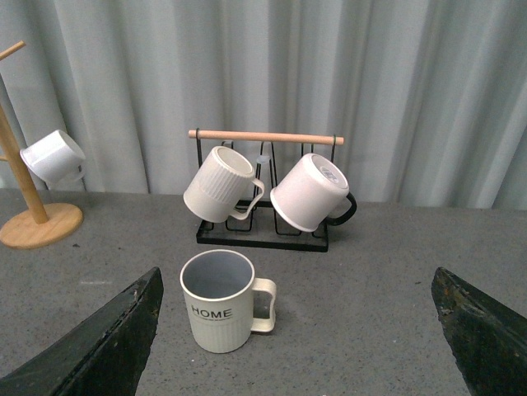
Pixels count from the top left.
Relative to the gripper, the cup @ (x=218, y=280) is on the left.
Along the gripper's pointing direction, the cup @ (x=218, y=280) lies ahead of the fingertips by 24.3 cm.
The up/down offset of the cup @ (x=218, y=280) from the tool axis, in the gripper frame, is 23.4 cm down.
